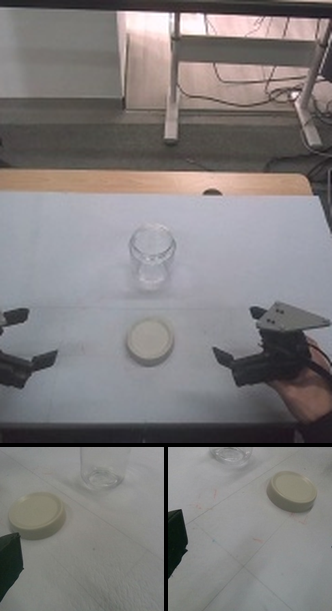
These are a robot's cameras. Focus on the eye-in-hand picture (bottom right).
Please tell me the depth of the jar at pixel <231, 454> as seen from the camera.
approximately 30.0 cm
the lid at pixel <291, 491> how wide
approximately 7.8 cm
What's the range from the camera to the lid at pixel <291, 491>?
approximately 23.8 cm
